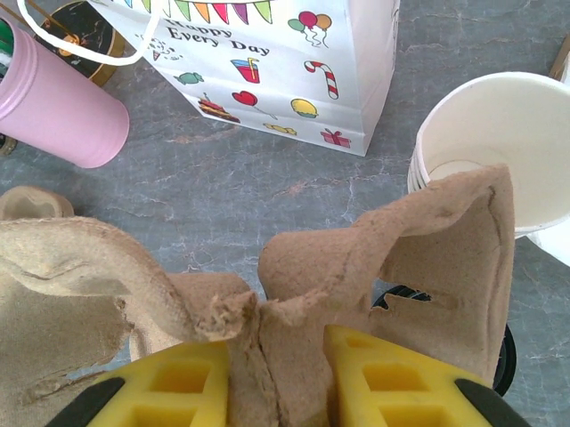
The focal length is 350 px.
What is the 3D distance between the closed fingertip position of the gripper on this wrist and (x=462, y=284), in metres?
0.060

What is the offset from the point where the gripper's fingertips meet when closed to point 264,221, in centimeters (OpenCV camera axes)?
(-2.8, -2.2, 29.9)

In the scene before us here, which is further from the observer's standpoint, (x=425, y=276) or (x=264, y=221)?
(x=264, y=221)

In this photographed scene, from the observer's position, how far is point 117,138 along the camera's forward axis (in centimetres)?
45.3

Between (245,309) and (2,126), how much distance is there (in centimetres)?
41.4

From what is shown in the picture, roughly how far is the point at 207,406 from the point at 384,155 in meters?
0.353

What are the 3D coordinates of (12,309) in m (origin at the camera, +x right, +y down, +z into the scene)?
(-0.073, 0.026, 0.091)

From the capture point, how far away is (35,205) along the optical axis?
0.416 m

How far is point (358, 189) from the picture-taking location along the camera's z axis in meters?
0.375

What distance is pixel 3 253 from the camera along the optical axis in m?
0.074

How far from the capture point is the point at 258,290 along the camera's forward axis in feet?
1.231

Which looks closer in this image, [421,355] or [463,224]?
[421,355]

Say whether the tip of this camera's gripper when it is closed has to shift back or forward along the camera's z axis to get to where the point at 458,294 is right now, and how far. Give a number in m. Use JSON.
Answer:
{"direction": "forward", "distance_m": 0.020}

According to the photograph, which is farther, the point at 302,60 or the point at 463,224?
the point at 302,60

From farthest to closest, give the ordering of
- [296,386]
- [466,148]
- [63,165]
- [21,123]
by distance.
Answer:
[63,165]
[21,123]
[466,148]
[296,386]

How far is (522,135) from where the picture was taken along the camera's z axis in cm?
21.4

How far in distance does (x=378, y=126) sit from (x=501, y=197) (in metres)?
0.307

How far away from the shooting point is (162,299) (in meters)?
0.060

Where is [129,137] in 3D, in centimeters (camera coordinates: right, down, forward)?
(-21.3, -9.8, 46.4)

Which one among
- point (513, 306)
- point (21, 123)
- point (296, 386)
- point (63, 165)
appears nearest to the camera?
point (296, 386)

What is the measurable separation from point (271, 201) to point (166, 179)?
0.143 metres

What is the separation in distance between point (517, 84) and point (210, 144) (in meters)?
0.331

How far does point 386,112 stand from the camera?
386mm

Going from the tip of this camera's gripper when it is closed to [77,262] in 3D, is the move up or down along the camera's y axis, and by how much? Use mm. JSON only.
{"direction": "up", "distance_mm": 24}

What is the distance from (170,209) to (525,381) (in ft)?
1.319

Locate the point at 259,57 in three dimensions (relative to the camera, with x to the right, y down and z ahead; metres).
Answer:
(-0.021, -0.112, 0.254)

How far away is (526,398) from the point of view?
299 mm
